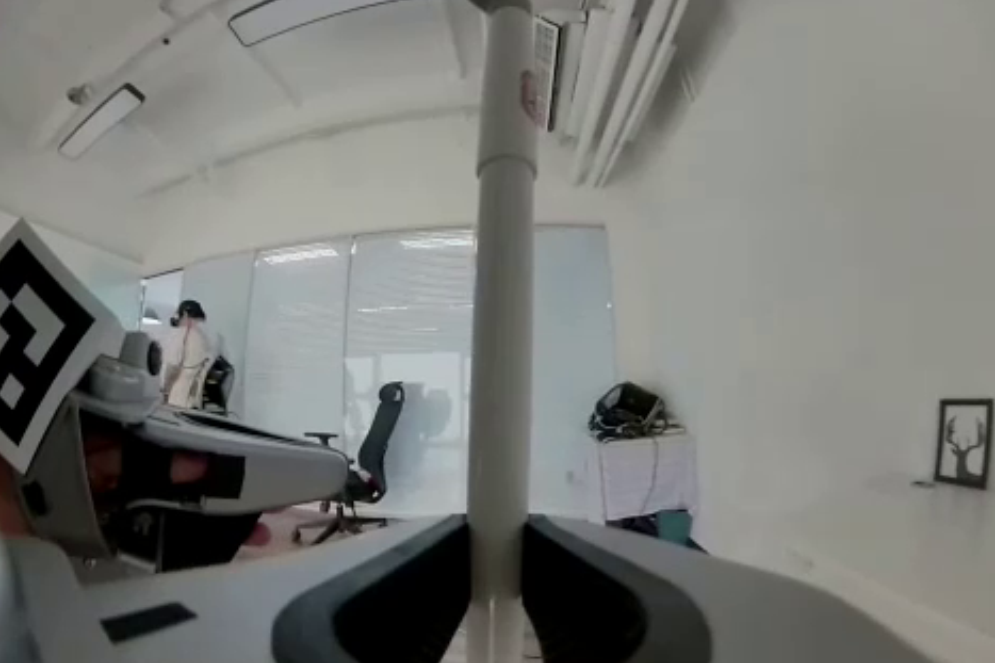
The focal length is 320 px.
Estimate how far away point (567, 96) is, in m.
1.756
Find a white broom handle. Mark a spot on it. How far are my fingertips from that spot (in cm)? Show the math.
Where the fingertips would meet: at (483, 512), depth ~ 10.7 cm
White broom handle: at (501, 250), depth ~ 10.0 cm
Ahead = object depth - fingertip depth = 10.0 - 10.7 = -0.7 cm
Right of the fingertips ~ 0.6 cm
Down from the fingertips ~ -8.9 cm
Distance = sqrt(ahead**2 + right**2 + down**2) = sqrt((-0.7)**2 + 0.6**2 + (-8.9)**2) = 8.9 cm
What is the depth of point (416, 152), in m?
2.609
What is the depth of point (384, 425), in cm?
206.3
